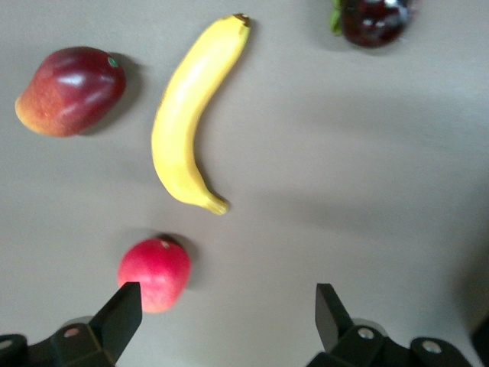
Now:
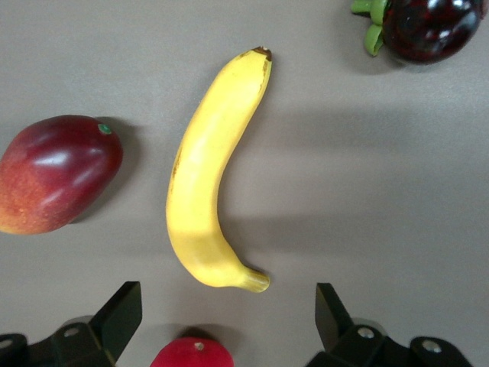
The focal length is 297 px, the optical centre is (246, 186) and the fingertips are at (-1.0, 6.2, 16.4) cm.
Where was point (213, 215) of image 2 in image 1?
[188, 146]
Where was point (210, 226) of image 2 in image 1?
[184, 154]
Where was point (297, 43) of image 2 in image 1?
[276, 14]
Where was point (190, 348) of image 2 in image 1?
[157, 244]
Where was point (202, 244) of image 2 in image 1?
[177, 167]
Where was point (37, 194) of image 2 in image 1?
[58, 104]
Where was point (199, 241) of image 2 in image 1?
[174, 164]
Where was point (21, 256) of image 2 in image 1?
[44, 155]
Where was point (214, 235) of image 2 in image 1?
[187, 162]
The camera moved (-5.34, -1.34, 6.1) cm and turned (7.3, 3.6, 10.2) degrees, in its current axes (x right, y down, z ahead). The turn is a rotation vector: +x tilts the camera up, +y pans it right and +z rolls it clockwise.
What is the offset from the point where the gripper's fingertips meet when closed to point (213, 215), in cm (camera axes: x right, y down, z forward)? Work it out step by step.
Match in image 1: (188, 146)
Lens distortion: small
Without the rotation = (188, 146) rotated by (-7.3, -3.6, -10.2) degrees = (166, 196)
Parallax in x = 166 − 213 = -47 px
Pixels from centre = 166 − 246 = -80 px
Depth = (focal length × move right − pixels from centre × move ahead) ÷ parallax = (297 × (-5.34) − (-80) × 6.1) ÷ (-47) = (-1585.98 − (-488)) ÷ (-47) = -1097.98 ÷ (-47) = 23.4 cm
Right of the camera = (x − centre x) × depth ÷ focal length = (213 − 246) × 23.4 ÷ 297 = -2.6 cm
Down from the camera = (y − centre y) × depth ÷ focal length = (215 − 186) × 23.4 ÷ 297 = 2.3 cm
Offset = (right, down, depth) − fingertips = (-2.6, 2.3, 23.4) − (-1.0, 6.2, 16.4) = (-1.6, -3.9, 7.0) cm
Between the fingers? no
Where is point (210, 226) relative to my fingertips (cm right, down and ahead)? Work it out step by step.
Match in image 1: (184, 154)
Lens distortion: small
Without the rotation = (184, 154) rotated by (-7.3, -3.6, -10.2) degrees = (163, 205)
Parallax in x = 163 − 210 = -47 px
Pixels from centre = 163 − 246 = -83 px
Depth = (focal length × move right − pixels from centre × move ahead) ÷ parallax = (297 × (-5.34) − (-83) × 6.1) ÷ (-47) = (-1585.98 − (-506.3)) ÷ (-47) = -1079.68 ÷ (-47) = 23.0 cm
Right of the camera = (x − centre x) × depth ÷ focal length = (210 − 246) × 23.0 ÷ 297 = -2.8 cm
Down from the camera = (y − centre y) × depth ÷ focal length = (226 − 186) × 23.0 ÷ 297 = 3.1 cm
Offset = (right, down, depth) − fingertips = (-2.8, 3.1, 23.0) − (-1.0, 6.2, 16.4) = (-1.8, -3.1, 6.6) cm
Between the fingers? no
